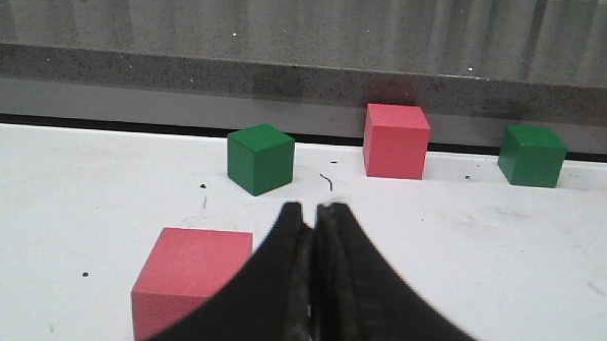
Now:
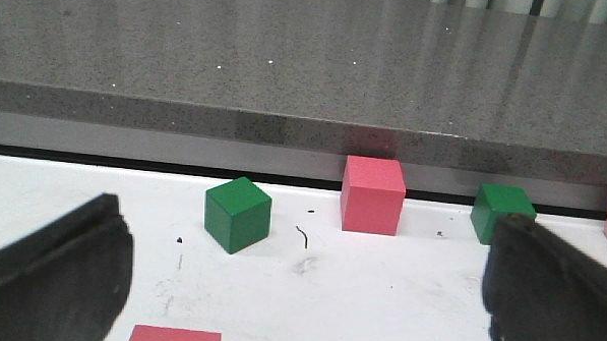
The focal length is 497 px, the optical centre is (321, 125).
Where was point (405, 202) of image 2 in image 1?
[428, 151]
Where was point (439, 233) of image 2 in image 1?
[467, 177]
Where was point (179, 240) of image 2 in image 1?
[202, 186]
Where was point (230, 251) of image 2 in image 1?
[254, 193]
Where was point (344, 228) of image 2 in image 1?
[368, 174]
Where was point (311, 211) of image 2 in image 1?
[334, 162]
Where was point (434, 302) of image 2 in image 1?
[469, 232]
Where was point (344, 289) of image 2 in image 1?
[373, 222]
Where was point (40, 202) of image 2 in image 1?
[61, 158]
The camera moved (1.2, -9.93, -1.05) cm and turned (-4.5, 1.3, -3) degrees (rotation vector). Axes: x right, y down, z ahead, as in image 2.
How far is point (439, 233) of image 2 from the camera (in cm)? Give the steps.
In image 1: (467, 177)
Lens distortion: small
Without the rotation = (467, 177) rotated by (4.5, -1.3, 3) degrees = (452, 145)
Shift in y = 145 − 233 = -88 px
Pixels from centre = 145 − 125 = 20 px
Depth = (focal length × move down − pixels from centre × move ahead) ÷ shift = (497 × (-9.93) − 20 × (-1.05)) ÷ (-88) = (-4935.21 − (-21)) ÷ (-88) = -4914.21 ÷ (-88) = 55.8 cm
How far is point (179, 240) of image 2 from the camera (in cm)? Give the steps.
In image 1: (202, 186)
Lens distortion: small
Without the rotation = (202, 186) rotated by (4.5, -1.3, 3) degrees = (189, 140)
Shift in y = 140 − 240 = -100 px
Pixels from centre = 140 − 125 = 15 px
Depth = (focal length × move down − pixels from centre × move ahead) ÷ shift = (497 × (-9.93) − 15 × (-1.05)) ÷ (-100) = (-4935.21 − (-15.75)) ÷ (-100) = -4919.46 ÷ (-100) = 49.2 cm
